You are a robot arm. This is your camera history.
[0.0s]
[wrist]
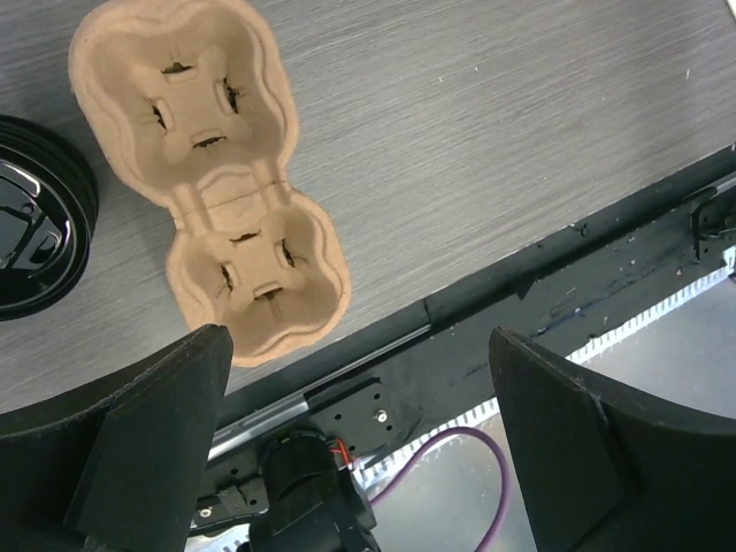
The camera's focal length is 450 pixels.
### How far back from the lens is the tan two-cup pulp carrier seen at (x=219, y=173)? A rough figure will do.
256 mm

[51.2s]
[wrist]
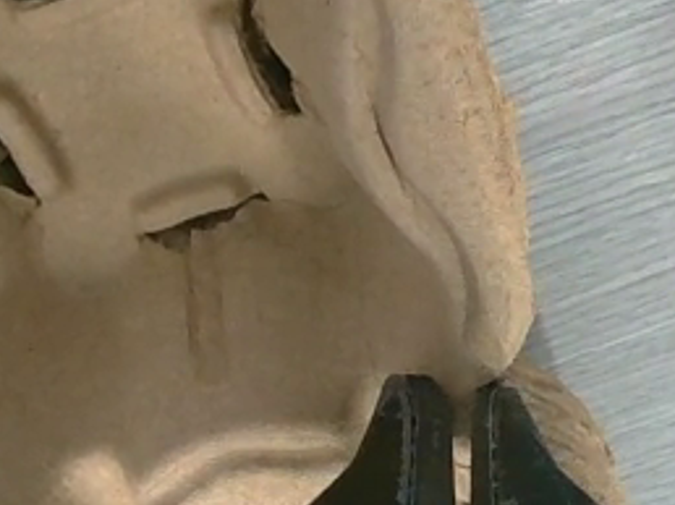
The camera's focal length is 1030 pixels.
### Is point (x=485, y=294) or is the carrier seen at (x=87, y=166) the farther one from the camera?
The carrier seen at (x=87, y=166)

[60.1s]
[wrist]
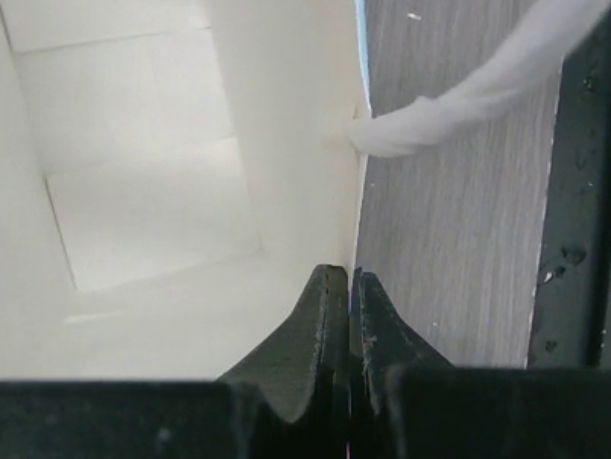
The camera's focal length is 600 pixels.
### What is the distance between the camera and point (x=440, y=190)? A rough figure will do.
363 mm

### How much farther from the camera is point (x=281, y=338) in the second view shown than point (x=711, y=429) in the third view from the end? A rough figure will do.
98 mm

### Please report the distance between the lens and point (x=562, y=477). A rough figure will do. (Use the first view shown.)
95 mm

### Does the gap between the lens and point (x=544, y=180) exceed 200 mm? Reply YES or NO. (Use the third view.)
YES

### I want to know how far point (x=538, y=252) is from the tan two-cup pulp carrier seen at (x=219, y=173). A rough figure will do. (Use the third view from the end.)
339 mm

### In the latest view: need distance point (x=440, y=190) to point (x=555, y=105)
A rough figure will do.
89 mm

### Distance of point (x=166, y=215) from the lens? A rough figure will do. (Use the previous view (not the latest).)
174 mm

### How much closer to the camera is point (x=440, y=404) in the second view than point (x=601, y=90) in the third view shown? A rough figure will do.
226 mm

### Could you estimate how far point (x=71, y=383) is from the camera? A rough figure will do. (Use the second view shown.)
166 mm

